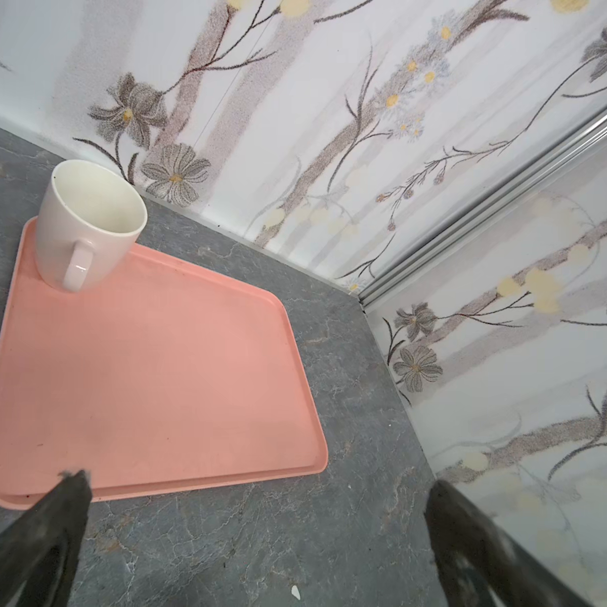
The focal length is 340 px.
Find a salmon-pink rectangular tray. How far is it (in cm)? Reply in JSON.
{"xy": [149, 386], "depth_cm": 34.4}
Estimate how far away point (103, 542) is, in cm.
25.5
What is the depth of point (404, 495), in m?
0.54
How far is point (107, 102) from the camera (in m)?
0.45
